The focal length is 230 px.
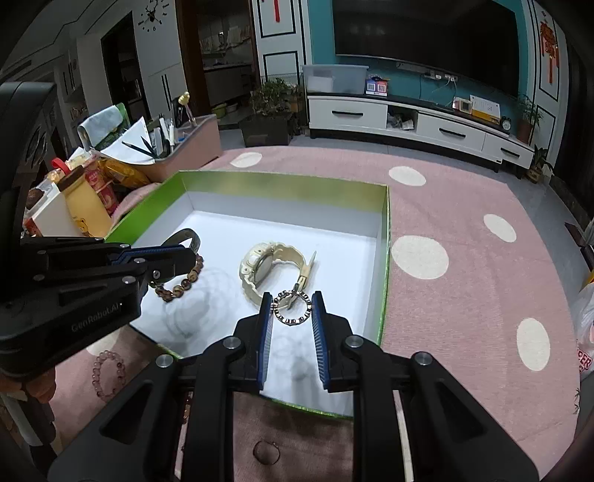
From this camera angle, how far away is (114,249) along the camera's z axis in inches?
4.64

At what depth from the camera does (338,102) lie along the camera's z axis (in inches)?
56.89

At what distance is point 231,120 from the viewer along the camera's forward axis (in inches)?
102.27

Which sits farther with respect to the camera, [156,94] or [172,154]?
[156,94]

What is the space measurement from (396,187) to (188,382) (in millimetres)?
373

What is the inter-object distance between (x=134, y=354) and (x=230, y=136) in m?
2.248

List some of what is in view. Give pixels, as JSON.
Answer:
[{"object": "sparkly ring", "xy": [292, 308]}]

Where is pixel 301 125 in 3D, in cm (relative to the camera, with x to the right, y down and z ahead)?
(6.6, -98.6, 178.9)

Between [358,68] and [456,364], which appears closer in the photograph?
[456,364]

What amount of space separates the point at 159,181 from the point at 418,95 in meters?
2.007

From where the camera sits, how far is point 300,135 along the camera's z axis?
71.68 inches

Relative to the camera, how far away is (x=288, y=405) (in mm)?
85

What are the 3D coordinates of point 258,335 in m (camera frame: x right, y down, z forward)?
(-0.014, 0.038, 0.085)

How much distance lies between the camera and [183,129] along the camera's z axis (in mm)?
435

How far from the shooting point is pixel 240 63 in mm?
2793

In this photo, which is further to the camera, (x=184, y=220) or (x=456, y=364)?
(x=184, y=220)

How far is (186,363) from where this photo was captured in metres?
0.069

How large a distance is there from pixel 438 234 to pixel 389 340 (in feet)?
0.546
